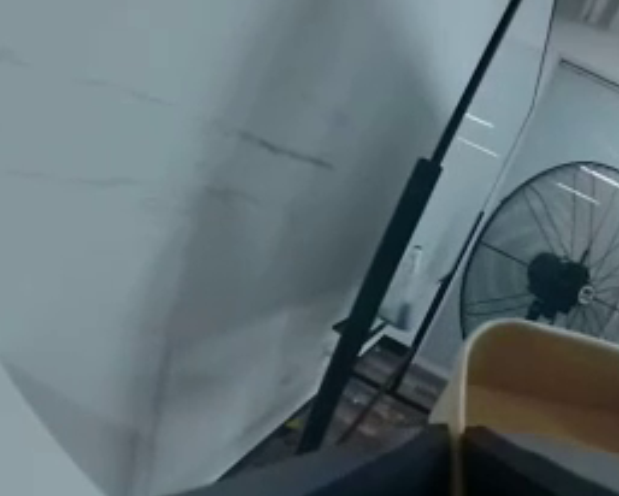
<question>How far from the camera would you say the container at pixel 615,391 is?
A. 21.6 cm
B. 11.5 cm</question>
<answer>B.</answer>
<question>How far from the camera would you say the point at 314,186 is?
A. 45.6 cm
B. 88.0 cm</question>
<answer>B.</answer>
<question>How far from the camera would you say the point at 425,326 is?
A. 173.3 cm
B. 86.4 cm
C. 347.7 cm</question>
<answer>A.</answer>
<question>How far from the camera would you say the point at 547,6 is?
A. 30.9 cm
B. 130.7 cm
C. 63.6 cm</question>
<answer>C.</answer>
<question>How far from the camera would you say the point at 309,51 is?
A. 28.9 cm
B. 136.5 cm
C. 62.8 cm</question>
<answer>C.</answer>
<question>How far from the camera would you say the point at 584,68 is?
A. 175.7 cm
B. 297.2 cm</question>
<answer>A.</answer>
